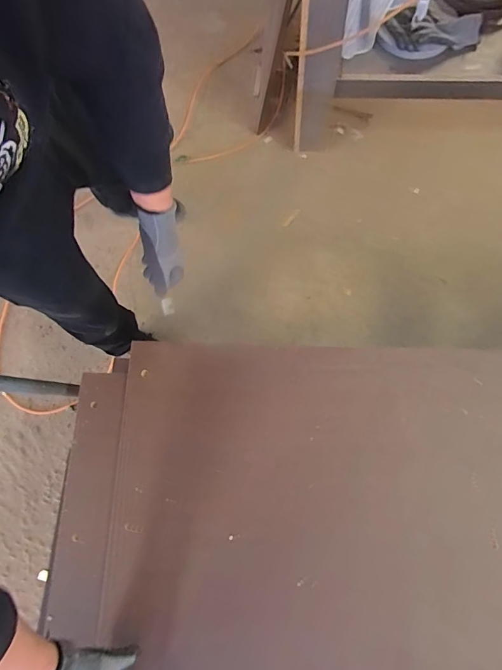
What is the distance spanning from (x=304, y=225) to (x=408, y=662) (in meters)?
1.278

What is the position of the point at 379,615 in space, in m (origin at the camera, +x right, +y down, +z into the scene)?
(0.205, 0.450, 0.633)

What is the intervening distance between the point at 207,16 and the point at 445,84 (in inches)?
45.63

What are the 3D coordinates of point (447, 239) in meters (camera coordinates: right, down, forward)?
(0.729, -0.355, 1.467)

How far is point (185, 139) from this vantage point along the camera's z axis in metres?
1.506

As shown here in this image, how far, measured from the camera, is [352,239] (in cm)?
148.2

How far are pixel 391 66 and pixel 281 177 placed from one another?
0.493 metres

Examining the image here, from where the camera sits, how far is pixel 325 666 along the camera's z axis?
0.610 metres

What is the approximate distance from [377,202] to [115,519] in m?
1.358

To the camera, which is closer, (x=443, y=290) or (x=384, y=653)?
(x=384, y=653)

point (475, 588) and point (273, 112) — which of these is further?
point (273, 112)

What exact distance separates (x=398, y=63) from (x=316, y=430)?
1177mm

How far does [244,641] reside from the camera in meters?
0.630

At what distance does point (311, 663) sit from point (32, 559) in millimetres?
1019

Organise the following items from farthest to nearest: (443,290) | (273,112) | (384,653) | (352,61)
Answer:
(273,112), (443,290), (352,61), (384,653)

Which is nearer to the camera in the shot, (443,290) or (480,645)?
(480,645)

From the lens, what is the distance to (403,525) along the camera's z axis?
2.193ft

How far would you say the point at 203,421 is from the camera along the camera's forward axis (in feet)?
2.389

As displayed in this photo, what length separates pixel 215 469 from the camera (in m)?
0.709

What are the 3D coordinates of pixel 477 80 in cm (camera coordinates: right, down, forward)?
(69.1, -77.6, 120.4)

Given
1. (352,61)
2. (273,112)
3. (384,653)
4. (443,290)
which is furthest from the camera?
(273,112)

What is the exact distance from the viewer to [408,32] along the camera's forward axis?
1.200 meters

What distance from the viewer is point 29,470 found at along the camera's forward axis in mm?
1315
